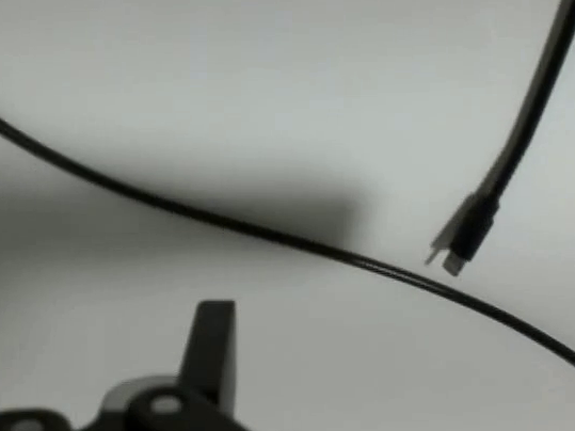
Range to point 349,132, in millimetres? Just the number.
Answer: 224
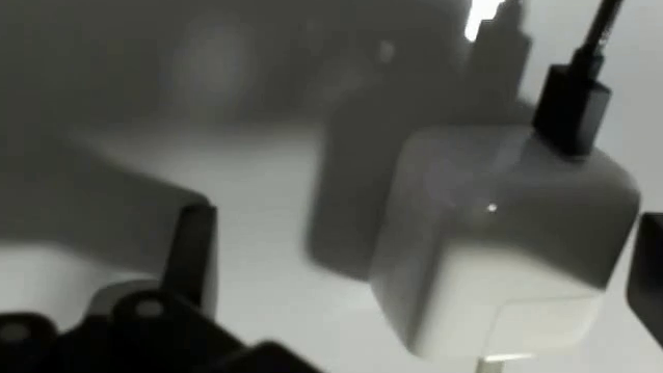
Range to point 536,61, in millimetres? Just the number.
Answer: 169
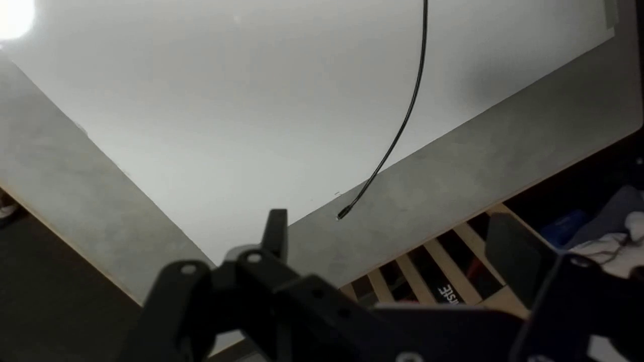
Range to point 555,172, in millimetres? Just the number.
Answer: 555
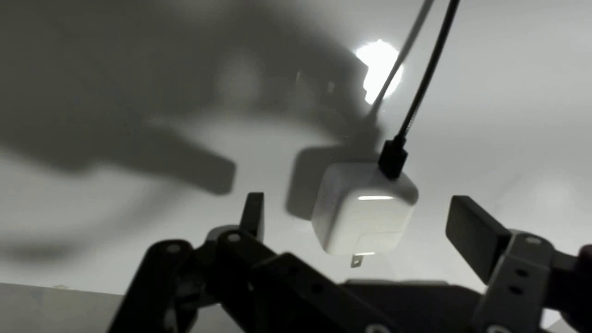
Range to point 295,74, in millimetres? Just the number.
Answer: 151
